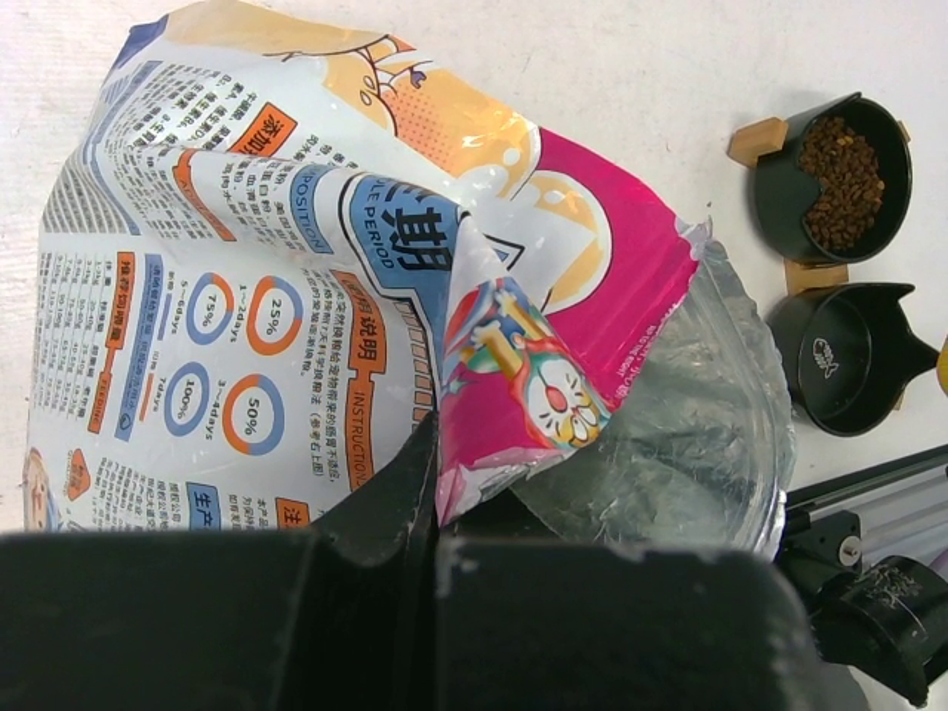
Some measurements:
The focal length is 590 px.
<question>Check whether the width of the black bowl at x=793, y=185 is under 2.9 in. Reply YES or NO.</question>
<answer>NO.</answer>
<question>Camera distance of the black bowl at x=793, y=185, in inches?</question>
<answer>17.2 in.</answer>
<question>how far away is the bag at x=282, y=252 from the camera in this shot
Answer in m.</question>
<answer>0.174 m.</answer>
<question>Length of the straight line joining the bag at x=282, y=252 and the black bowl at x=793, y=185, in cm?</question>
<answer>41.0 cm.</answer>
